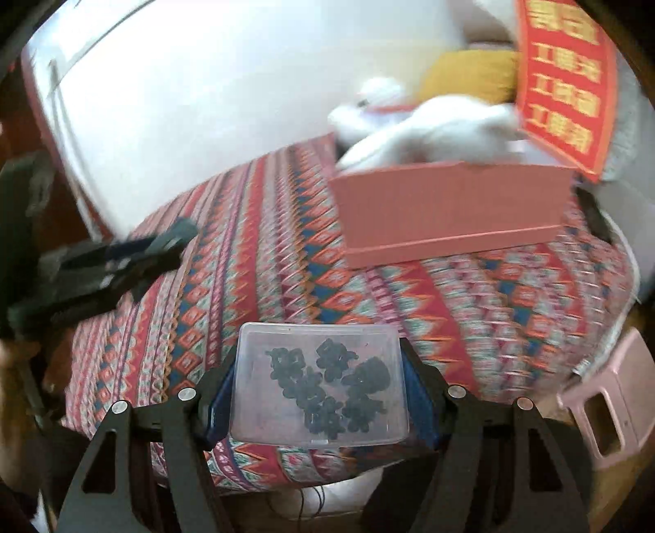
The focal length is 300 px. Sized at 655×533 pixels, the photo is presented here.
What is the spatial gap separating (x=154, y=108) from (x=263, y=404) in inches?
38.82

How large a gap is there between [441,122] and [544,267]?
22.2 centimetres

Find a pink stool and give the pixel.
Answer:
(614,393)

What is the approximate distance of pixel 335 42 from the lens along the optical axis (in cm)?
63.1

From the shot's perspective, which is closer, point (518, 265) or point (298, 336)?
point (298, 336)

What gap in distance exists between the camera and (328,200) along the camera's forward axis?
480mm

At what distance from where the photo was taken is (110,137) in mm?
659

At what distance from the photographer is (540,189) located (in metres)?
0.286

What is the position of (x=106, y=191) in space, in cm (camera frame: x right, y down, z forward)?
(-82.8, -35.4, 78.0)

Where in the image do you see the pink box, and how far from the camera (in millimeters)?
(450, 213), 301 millimeters

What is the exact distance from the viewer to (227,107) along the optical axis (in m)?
0.720

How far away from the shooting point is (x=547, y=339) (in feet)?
0.772

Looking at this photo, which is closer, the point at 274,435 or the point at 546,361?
the point at 274,435

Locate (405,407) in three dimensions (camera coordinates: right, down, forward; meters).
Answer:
(0.023, 0.037, 0.081)

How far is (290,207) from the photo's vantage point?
0.494 m

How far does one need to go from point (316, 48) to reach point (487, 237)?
763 mm

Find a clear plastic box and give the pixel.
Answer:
(319, 383)

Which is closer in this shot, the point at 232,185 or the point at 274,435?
the point at 274,435

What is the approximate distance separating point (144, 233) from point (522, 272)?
81.0cm

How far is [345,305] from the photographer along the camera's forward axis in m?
0.325
